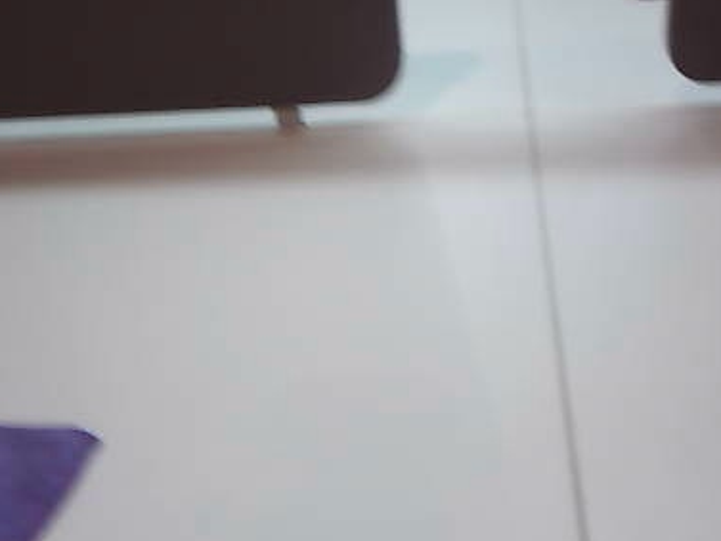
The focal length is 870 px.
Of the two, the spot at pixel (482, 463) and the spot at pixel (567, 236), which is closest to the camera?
spot at pixel (482, 463)
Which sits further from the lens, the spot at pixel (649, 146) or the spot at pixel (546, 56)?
spot at pixel (546, 56)
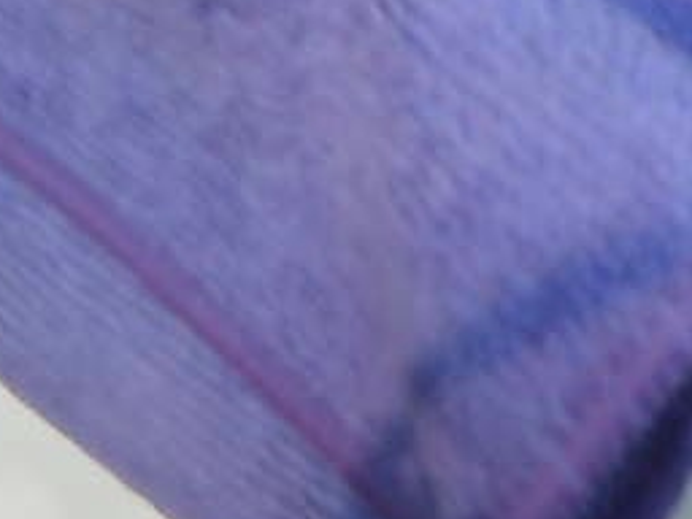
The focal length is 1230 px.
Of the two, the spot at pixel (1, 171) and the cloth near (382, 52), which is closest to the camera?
cloth near (382, 52)
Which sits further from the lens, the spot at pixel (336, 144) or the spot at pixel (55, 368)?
spot at pixel (55, 368)
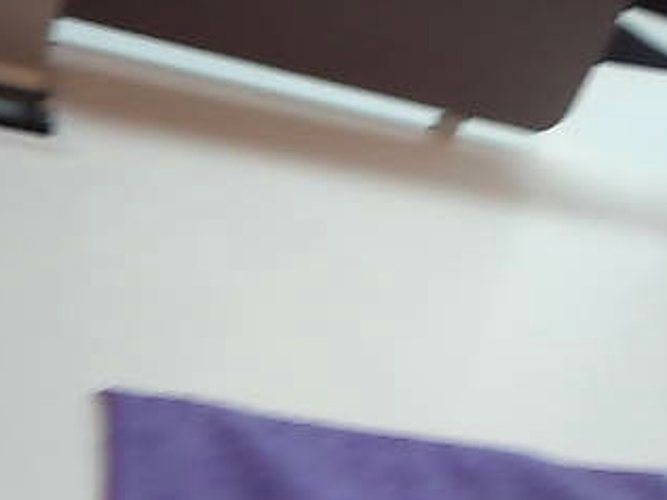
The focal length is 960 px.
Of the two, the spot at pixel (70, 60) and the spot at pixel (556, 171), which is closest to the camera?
spot at pixel (70, 60)
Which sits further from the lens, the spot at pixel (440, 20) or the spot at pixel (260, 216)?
spot at pixel (440, 20)
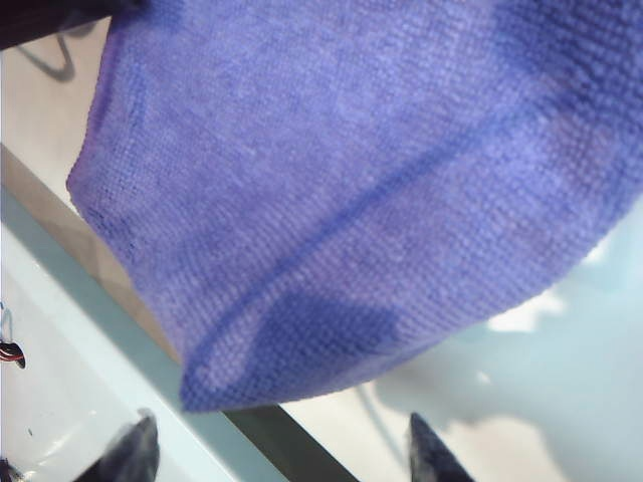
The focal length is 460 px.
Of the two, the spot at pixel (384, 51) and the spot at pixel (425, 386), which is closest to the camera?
spot at pixel (384, 51)
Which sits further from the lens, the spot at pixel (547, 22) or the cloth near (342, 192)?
cloth near (342, 192)
